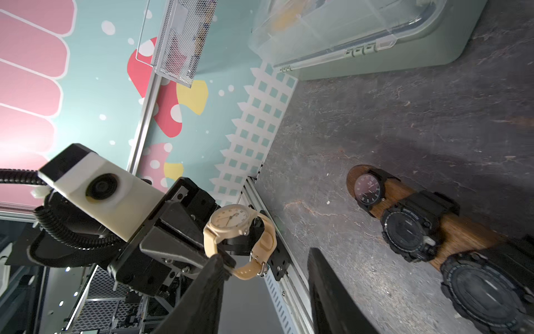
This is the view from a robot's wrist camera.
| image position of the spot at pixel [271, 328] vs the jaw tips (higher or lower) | Lower. |
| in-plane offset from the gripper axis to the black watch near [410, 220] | Right 15.0 centimetres / down 4.7 centimetres. |
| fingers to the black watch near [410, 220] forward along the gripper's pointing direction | 8.4 centimetres. |
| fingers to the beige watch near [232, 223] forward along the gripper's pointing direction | 4.6 centimetres. |
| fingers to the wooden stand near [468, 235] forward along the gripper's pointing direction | 5.9 centimetres. |
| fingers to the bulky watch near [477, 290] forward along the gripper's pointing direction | 3.0 centimetres. |
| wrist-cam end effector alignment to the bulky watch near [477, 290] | Right 17.2 centimetres / down 6.6 centimetres. |
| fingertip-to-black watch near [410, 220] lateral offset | Right 15.0 centimetres. |
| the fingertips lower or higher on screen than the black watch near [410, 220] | Lower. |
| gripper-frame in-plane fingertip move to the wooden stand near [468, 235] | Right 18.0 centimetres / down 4.0 centimetres. |
